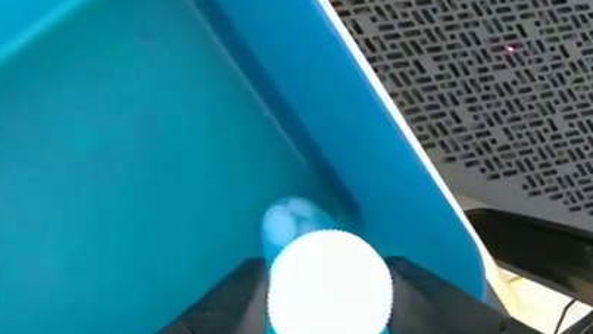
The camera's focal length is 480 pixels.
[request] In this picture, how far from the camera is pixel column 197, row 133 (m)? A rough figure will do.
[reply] Roughly 0.15 m.
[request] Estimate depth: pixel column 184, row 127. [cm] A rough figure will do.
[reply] Roughly 15 cm.
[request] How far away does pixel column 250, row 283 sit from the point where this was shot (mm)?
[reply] Roughly 89 mm.
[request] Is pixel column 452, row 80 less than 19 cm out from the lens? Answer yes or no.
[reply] No.
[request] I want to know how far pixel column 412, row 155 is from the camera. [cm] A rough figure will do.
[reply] Roughly 9 cm.
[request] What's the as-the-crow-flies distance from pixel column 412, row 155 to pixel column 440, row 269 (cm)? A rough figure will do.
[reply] Roughly 4 cm.
